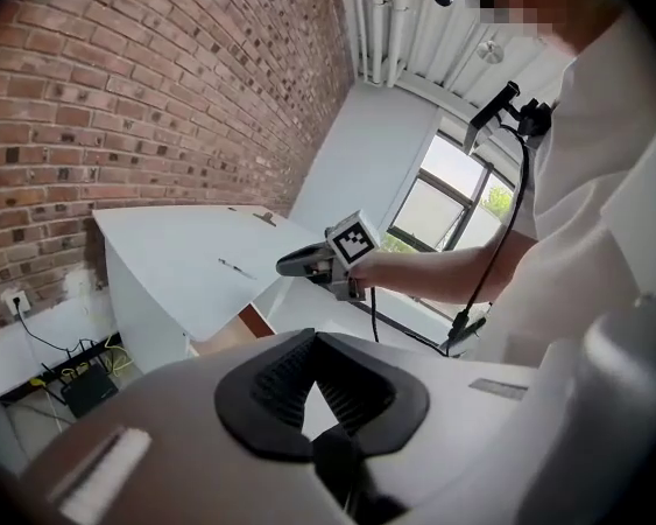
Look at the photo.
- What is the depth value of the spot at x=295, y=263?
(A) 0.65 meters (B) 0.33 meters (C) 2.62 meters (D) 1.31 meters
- B
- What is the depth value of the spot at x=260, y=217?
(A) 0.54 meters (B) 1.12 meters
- B
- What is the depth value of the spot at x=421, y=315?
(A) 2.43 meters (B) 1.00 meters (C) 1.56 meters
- A
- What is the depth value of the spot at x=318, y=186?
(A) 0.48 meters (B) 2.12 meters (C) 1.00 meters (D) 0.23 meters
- B
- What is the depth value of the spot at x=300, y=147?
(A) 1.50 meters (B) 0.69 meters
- A
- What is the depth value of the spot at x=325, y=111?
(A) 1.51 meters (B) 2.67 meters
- A
